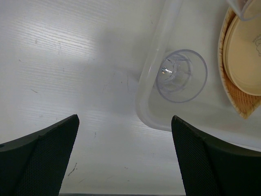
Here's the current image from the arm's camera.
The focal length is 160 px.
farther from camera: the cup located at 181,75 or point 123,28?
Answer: It would be the cup located at 181,75.
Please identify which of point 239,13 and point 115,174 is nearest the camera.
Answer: Point 239,13, by the look of it.
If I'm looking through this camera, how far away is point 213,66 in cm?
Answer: Depth: 34.5 cm.
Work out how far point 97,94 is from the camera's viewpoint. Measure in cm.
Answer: Roughly 31.9 cm.
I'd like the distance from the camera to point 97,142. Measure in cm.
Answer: Roughly 35.3 cm.
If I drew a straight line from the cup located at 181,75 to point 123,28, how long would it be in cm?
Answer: Close to 15.3 cm.
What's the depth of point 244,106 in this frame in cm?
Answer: 32.7 cm from the camera.
